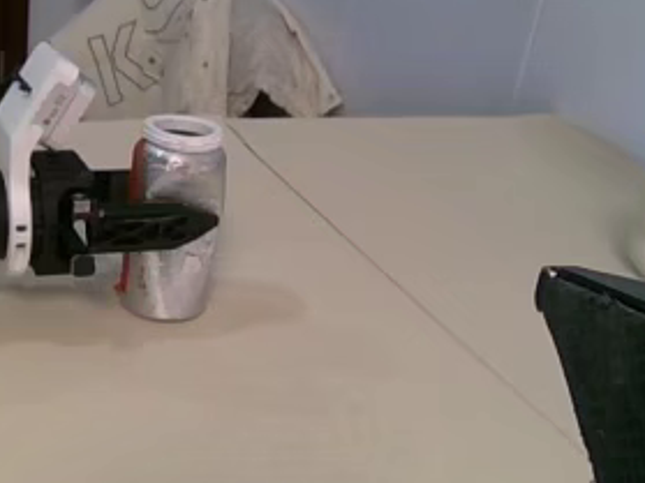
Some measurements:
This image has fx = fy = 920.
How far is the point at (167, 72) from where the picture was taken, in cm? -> 149.5 cm from the camera.
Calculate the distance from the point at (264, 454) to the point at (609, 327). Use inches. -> About 13.9 in apart.
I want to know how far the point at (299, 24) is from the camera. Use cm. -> Approximately 148.9 cm.
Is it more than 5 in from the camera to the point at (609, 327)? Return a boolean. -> False
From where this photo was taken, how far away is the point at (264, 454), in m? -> The camera is 0.433 m from the point at (264, 454).
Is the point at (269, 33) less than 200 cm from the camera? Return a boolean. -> True
